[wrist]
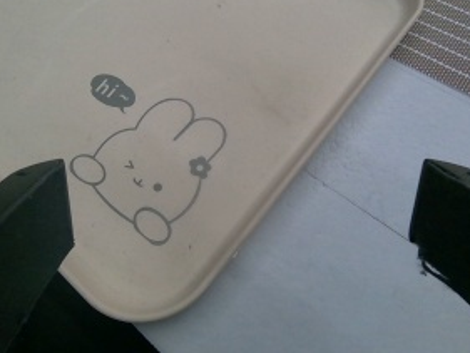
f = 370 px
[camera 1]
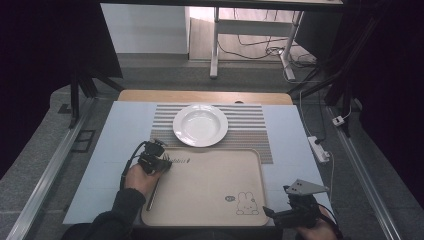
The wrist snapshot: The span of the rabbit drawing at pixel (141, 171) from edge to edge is 6.7 cm.
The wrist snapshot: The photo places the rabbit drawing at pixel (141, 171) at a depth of 19.0 cm.
